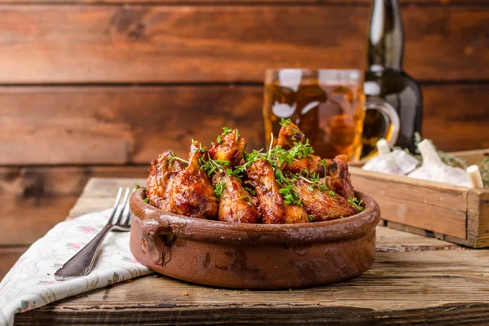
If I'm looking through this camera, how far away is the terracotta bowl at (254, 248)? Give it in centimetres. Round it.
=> 65 centimetres
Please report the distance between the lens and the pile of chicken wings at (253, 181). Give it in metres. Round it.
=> 0.72 metres
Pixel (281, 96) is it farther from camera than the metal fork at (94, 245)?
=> yes
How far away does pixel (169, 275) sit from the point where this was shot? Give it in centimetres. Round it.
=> 68 centimetres
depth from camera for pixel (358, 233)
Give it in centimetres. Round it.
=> 68 centimetres
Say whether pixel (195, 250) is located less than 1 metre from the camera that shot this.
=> yes
